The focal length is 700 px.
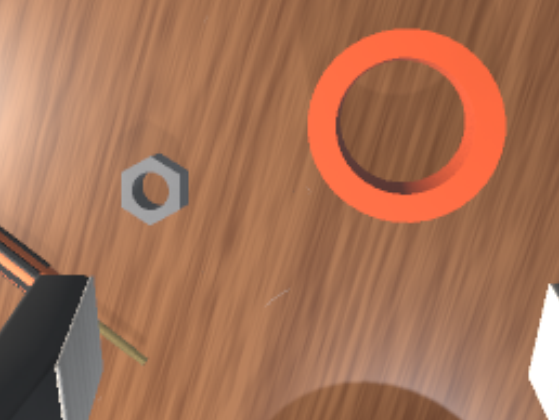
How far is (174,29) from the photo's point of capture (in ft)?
1.45

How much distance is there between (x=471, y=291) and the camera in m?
0.45

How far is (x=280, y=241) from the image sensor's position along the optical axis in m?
0.46

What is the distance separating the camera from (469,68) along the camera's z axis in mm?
375

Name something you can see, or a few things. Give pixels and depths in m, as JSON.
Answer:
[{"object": "screwdriver", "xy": [18, 263], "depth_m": 0.462}, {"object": "nut", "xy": [139, 198], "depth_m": 0.454}]

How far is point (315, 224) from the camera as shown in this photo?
0.45 meters
